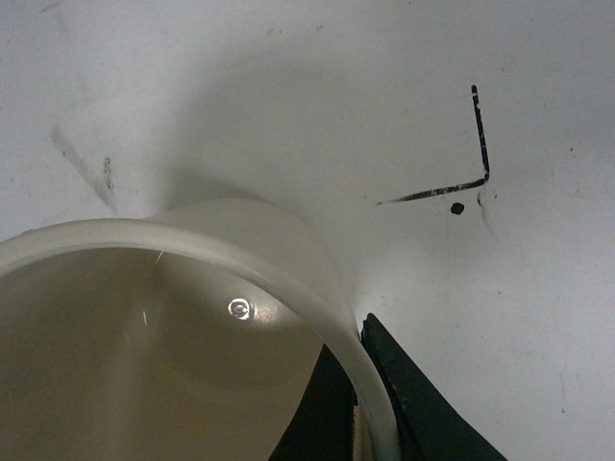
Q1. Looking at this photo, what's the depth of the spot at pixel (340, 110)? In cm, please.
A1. 14.4 centimeters

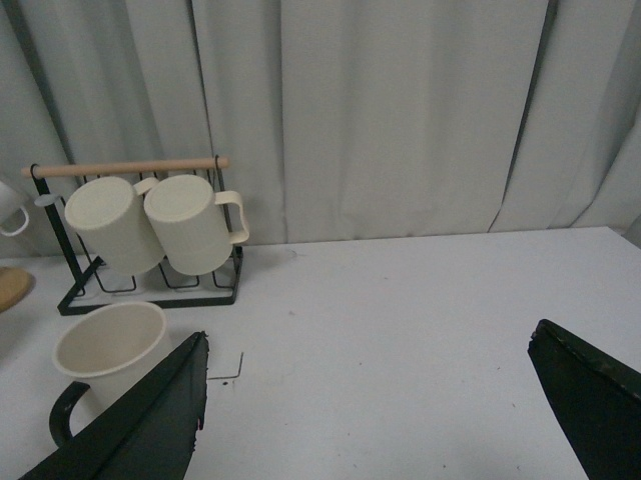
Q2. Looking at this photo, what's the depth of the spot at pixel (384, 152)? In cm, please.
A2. 56.0 centimeters

